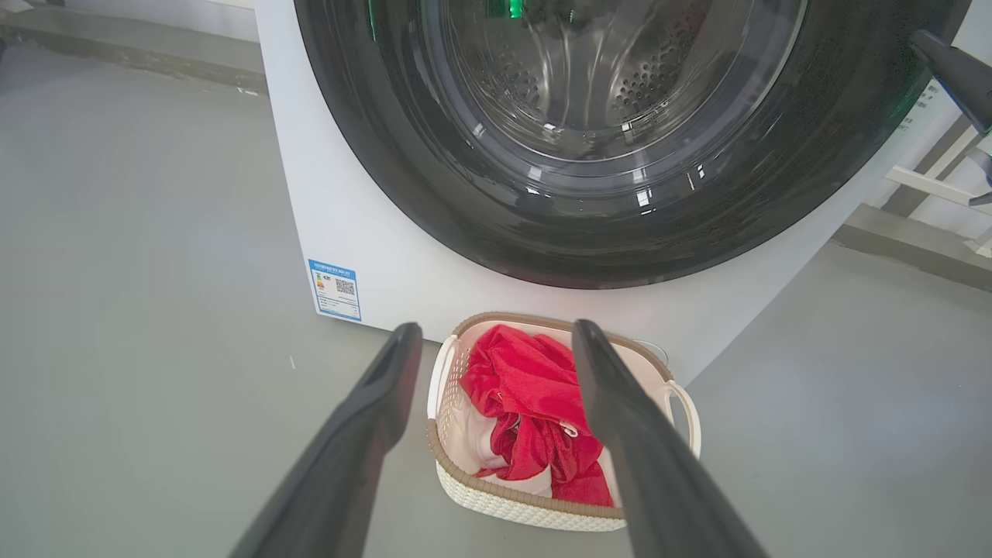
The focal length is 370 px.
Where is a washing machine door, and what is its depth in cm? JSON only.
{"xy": [404, 155], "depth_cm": 34.9}
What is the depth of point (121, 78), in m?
0.971
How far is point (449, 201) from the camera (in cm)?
37.2
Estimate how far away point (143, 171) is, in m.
0.750
